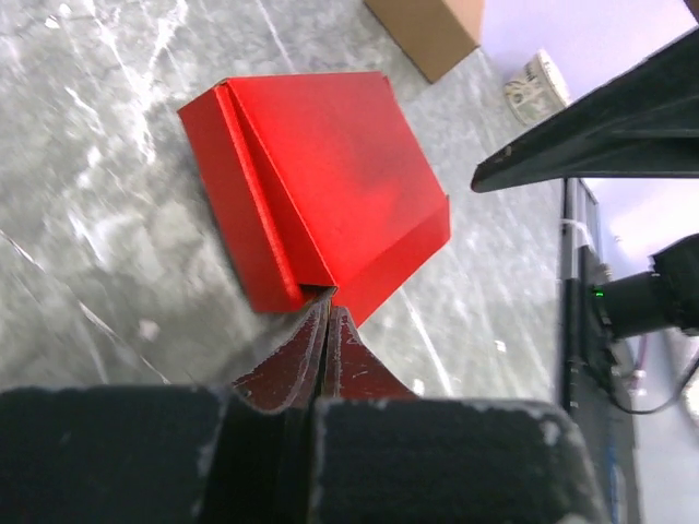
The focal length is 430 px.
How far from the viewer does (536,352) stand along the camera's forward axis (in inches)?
13.60

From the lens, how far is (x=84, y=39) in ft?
0.544

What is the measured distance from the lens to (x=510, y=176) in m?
0.125

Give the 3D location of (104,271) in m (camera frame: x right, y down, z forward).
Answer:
(-0.081, 0.002, 0.141)

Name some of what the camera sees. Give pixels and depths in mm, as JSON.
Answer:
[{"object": "brown cardboard box", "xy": [430, 27], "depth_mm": 355}]

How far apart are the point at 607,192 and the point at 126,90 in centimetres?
71.8

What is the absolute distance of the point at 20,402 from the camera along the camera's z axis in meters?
0.034

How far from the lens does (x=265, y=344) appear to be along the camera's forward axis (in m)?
0.174

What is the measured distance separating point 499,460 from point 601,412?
1.401 ft

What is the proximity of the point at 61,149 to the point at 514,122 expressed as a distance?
526 millimetres

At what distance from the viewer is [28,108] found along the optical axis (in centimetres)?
14.2

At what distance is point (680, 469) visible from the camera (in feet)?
1.605

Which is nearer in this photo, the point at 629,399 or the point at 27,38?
the point at 27,38

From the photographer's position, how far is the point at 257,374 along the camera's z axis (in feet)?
0.282

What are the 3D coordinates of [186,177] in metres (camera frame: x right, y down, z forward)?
(-0.067, -0.036, 0.176)

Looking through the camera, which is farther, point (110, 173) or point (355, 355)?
point (110, 173)

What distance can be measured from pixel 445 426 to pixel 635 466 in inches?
18.74

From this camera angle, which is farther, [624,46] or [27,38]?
[624,46]
